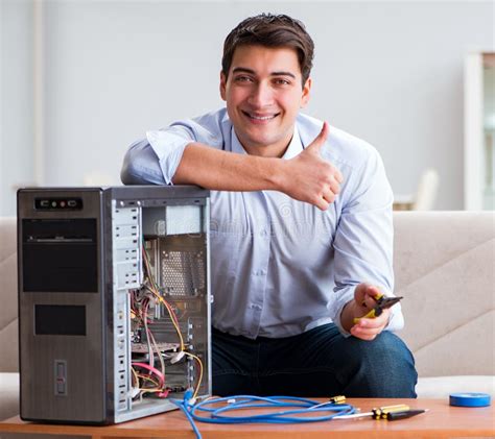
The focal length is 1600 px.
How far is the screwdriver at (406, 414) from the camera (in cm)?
281.9
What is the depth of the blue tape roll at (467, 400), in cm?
293.2
